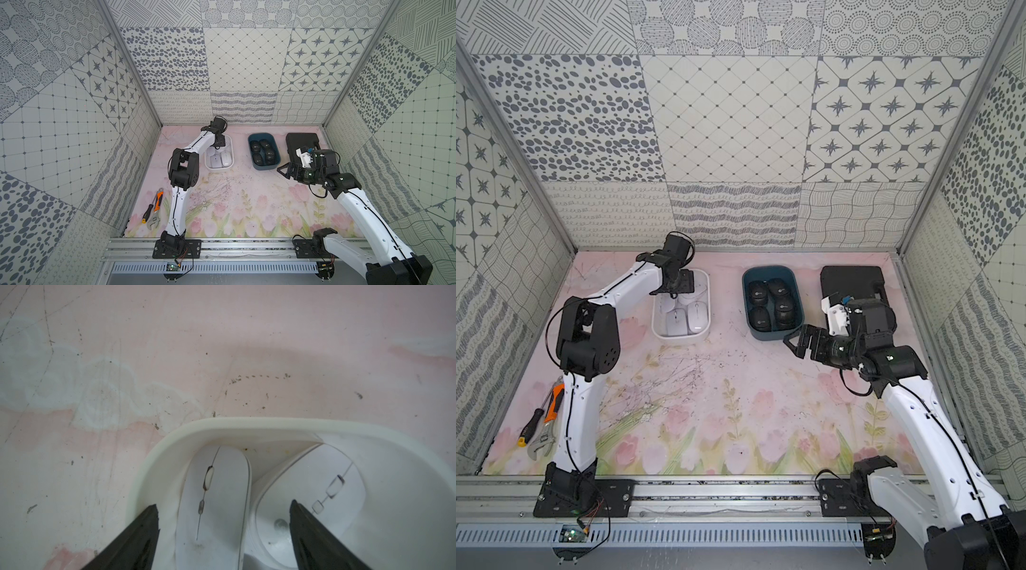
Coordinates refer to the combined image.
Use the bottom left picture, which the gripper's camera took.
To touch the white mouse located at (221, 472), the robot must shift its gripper 0.2 cm to the left, 0.9 cm up and 2.3 cm forward.
